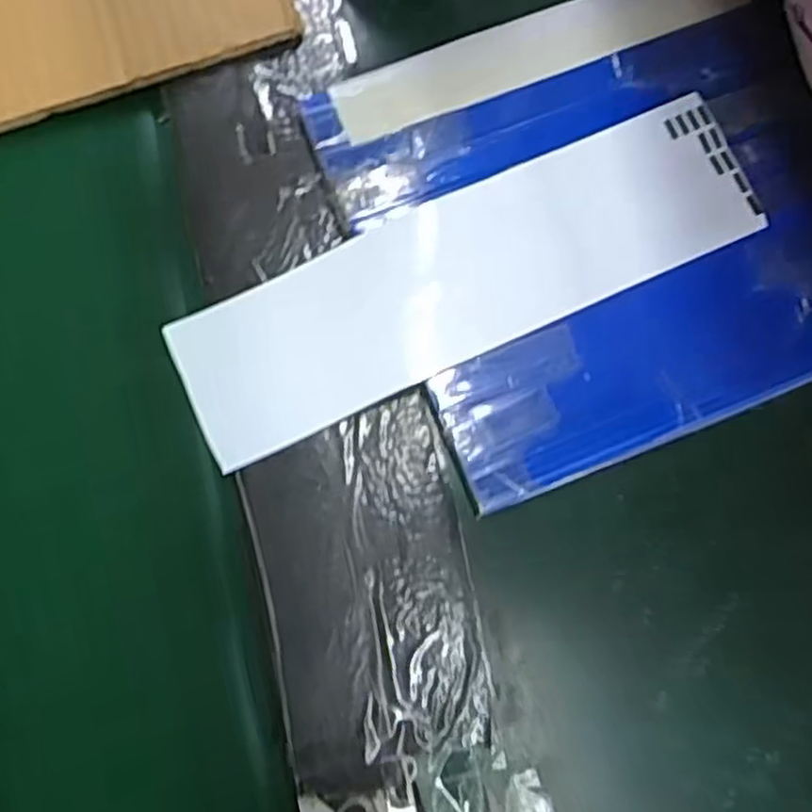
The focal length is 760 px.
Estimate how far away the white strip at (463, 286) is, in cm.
30.3
